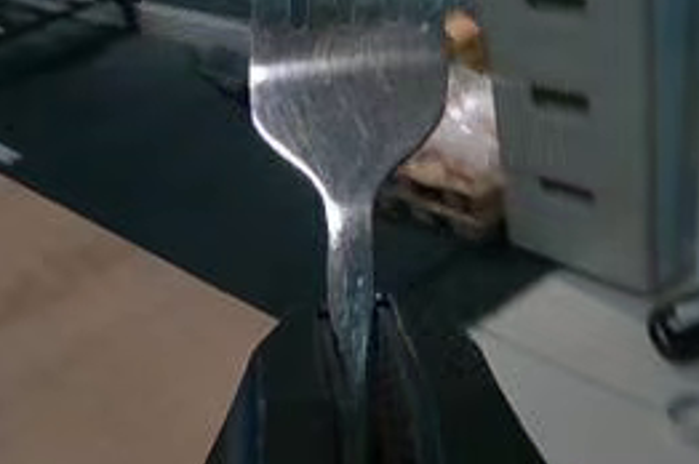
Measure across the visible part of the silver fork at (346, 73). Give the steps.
Physical span ≈ 2.3 cm
Edges: (252, 73), (444, 73)
Span in the image = 444 - 252 = 192 px
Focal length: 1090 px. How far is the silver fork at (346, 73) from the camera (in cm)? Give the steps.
Depth = focal length · physical span / span in the image = 1090 · 2.3 / 192 = 13.1 cm
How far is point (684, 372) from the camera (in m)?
1.350
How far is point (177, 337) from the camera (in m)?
0.416
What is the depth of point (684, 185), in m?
1.429
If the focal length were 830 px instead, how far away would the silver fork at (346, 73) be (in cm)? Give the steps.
Depth = focal length · physical span / span in the image = 830 · 2.3 / 192 = 9.9 cm
